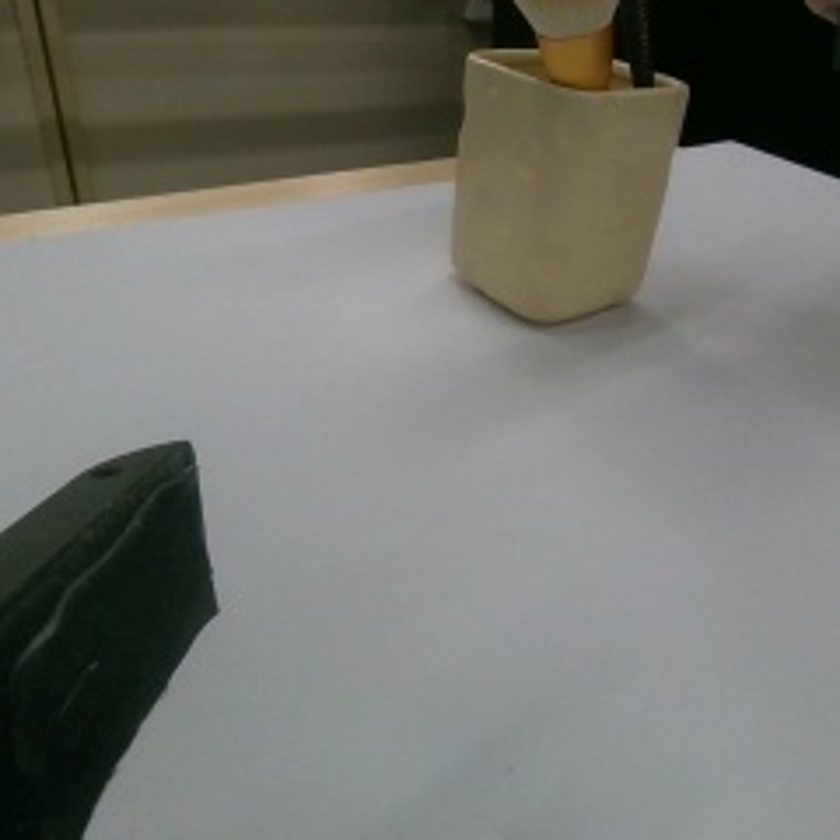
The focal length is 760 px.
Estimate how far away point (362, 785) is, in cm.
17.3
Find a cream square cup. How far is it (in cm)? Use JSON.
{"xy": [561, 148], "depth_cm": 31.1}
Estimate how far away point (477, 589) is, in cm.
22.5
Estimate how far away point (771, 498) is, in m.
0.28
